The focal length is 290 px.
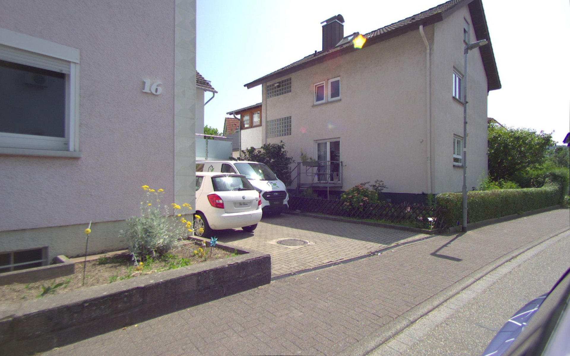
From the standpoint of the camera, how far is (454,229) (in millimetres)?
7682

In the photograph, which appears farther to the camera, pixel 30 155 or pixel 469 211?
pixel 469 211

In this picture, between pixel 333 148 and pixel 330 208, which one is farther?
pixel 333 148

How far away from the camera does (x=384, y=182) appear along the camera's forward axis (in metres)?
11.9

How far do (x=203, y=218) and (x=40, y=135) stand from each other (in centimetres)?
336

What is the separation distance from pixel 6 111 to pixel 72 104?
354cm

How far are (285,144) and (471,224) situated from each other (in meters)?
9.78

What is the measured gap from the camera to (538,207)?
39.4ft

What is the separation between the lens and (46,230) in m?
3.79

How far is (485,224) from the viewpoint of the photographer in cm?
878

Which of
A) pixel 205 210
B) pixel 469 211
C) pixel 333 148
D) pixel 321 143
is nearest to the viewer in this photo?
pixel 205 210

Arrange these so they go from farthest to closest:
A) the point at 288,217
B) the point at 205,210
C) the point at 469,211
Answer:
the point at 288,217 > the point at 469,211 > the point at 205,210

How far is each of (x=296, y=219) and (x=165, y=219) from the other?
17.9 feet

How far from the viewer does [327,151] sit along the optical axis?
14148mm

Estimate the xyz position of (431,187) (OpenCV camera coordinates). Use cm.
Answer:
(538, 44, 1056)

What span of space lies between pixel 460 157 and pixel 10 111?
51.4ft

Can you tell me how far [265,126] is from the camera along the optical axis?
1719 centimetres

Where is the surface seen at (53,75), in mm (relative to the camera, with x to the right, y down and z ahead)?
(-3152, -1320, 4080)

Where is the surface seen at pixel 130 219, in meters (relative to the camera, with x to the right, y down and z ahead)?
(-2.15, 0.62, 4.21)

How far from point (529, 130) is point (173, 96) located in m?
18.4

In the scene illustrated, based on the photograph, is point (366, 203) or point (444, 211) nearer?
point (444, 211)

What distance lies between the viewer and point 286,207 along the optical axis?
10.2m

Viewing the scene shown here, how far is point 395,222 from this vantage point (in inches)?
340
